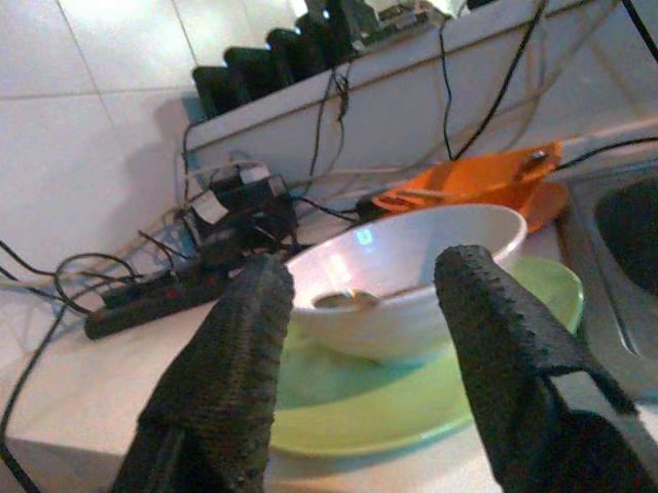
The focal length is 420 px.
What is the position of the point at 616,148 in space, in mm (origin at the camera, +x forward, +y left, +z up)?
(544, -380, 130)

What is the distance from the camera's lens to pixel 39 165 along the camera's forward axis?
605mm

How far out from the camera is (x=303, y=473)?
0.201 m

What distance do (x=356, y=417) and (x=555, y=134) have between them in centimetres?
53.1

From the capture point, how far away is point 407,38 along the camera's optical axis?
57.6cm

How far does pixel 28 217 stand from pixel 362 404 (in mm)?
586

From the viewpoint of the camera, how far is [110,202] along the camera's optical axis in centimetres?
69.4

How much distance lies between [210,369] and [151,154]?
811mm

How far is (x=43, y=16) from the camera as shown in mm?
648

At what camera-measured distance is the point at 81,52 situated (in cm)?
69.3

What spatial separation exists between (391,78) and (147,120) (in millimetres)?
476

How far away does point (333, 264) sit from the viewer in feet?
1.042

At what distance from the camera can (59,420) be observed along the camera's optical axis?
0.352 meters

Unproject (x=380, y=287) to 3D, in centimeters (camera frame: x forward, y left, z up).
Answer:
(31.4, -3.7, -3.2)

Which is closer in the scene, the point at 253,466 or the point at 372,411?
the point at 253,466

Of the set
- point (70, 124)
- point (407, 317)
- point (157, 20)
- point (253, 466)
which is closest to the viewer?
point (253, 466)

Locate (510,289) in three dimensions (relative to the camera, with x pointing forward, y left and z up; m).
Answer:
(0.079, -0.034, -0.008)

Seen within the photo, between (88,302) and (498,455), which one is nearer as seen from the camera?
(498,455)

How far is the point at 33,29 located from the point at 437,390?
781 mm

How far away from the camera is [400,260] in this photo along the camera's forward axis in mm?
320

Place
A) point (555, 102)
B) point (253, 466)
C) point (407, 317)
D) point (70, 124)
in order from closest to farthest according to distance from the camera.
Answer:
point (253, 466) < point (407, 317) < point (555, 102) < point (70, 124)

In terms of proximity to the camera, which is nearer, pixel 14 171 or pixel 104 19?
pixel 14 171
